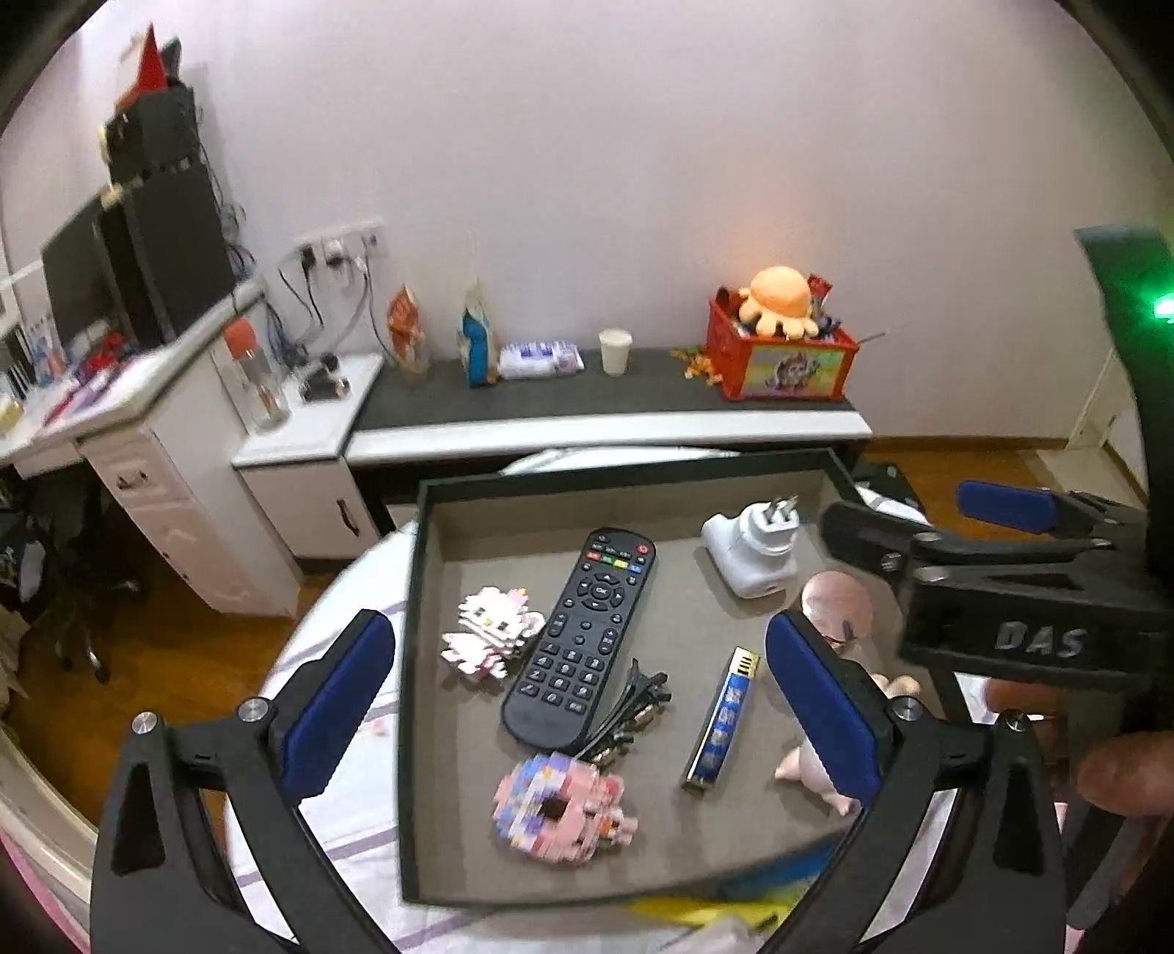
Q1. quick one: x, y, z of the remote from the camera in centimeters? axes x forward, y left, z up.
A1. (20.7, 1.4, -11.4)

